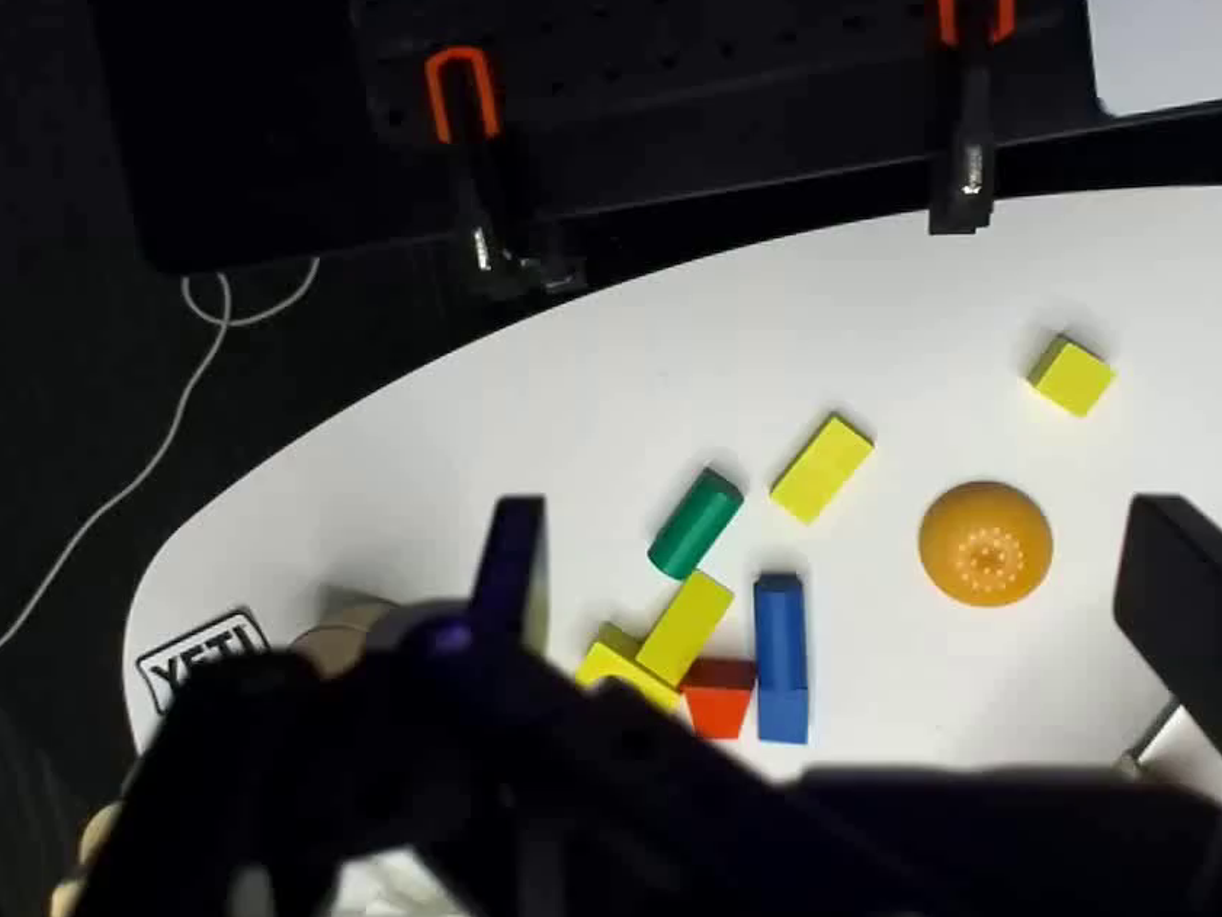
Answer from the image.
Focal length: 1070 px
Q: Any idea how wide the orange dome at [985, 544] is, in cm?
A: 7
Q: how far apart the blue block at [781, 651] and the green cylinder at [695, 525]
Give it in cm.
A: 9
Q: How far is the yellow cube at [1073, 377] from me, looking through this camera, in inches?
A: 22
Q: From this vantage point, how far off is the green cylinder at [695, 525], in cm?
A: 61
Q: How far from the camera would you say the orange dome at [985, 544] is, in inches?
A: 23
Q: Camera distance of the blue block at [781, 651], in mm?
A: 608
